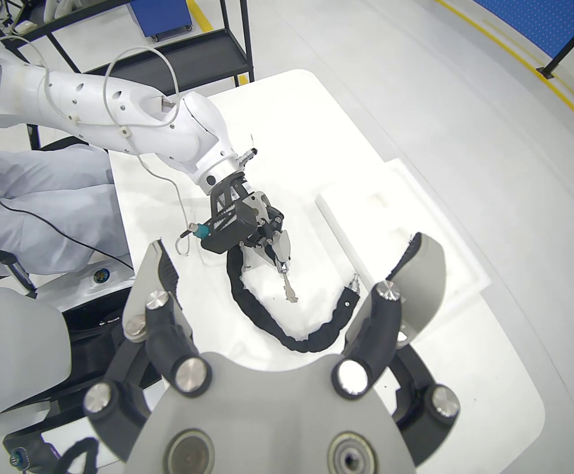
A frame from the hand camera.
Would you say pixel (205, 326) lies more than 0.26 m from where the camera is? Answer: Yep
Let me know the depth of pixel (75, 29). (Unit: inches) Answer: 69.3 in
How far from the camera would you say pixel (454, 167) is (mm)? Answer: 1208 mm
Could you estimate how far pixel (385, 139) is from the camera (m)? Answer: 1.287 m
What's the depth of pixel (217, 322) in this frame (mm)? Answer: 388 mm
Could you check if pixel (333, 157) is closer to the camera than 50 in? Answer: Yep
